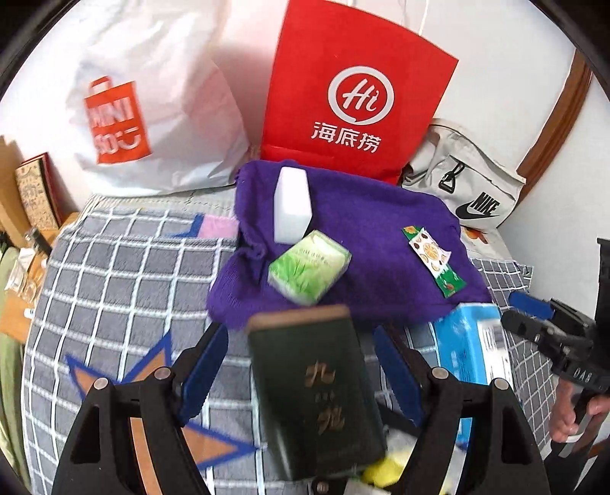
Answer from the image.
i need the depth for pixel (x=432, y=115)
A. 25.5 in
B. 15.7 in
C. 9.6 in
C

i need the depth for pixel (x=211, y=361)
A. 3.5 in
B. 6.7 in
A

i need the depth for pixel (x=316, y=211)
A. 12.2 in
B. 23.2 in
A

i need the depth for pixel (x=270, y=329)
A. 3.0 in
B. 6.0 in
B

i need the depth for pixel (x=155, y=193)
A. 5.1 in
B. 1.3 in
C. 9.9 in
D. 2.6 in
C

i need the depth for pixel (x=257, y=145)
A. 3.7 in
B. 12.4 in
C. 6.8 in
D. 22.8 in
B

